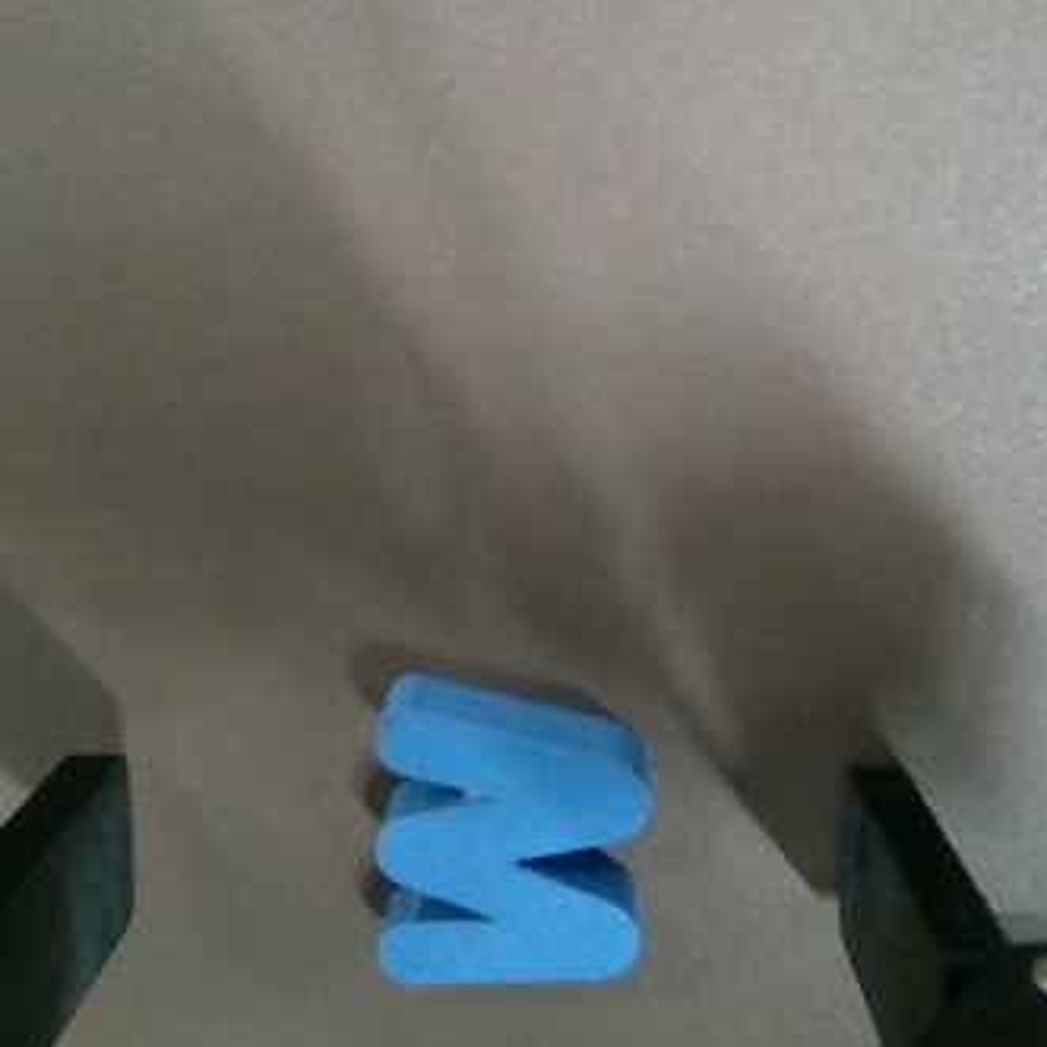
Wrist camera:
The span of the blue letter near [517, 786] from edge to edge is 1.2 inches.
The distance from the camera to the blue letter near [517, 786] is 5.5 inches.
